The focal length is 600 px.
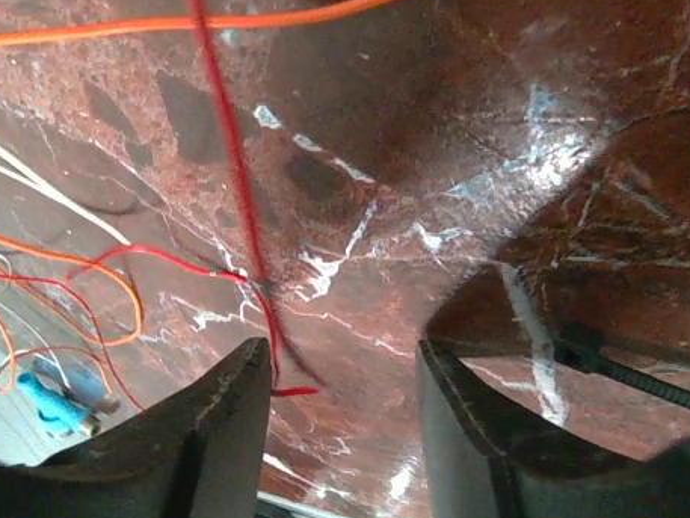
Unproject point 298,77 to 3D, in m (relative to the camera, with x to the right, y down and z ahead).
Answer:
(-0.008, -0.032, 0.106)

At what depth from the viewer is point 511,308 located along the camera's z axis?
0.122m

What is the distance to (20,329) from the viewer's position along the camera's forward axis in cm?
46.6

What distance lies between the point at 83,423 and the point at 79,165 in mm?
524

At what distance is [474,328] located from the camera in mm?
134

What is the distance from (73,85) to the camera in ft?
0.484

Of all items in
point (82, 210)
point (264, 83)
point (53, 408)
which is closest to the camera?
point (264, 83)

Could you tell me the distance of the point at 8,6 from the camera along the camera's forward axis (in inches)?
5.40

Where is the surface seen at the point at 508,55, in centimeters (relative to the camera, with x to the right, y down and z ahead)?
(2.2, -2.8, 8.1)

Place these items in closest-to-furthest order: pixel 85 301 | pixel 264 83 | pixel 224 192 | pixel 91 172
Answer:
1. pixel 264 83
2. pixel 224 192
3. pixel 91 172
4. pixel 85 301

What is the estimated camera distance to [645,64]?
7.3 cm

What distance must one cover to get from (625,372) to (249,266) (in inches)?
4.05

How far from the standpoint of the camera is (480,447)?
0.079 metres

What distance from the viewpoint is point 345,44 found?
0.095 m

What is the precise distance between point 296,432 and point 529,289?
0.607 feet

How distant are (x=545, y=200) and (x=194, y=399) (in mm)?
67

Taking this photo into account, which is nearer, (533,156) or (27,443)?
(533,156)

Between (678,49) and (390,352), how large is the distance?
111 millimetres

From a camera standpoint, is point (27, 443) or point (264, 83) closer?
point (264, 83)

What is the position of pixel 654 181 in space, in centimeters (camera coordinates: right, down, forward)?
(4.4, -1.1, 8.4)

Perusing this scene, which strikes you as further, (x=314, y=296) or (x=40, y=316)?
(x=40, y=316)

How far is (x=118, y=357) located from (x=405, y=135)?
0.302 meters

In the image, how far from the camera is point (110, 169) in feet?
0.563
